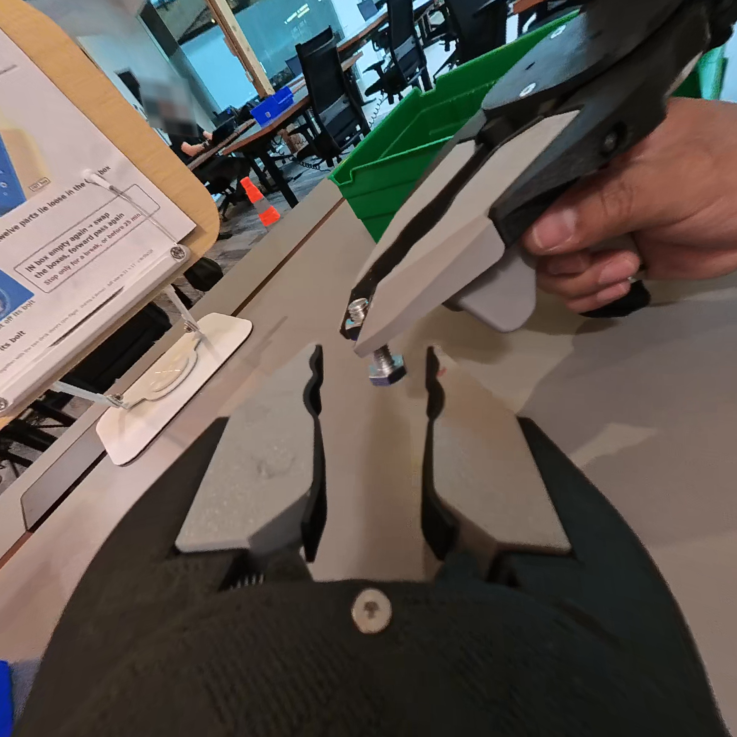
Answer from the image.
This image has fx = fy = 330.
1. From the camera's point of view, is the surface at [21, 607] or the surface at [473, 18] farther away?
The surface at [473, 18] sits farther back.
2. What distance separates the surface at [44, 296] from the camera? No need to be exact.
It's 12 inches away.
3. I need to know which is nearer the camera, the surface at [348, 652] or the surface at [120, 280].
It looks like the surface at [348, 652] is nearer.
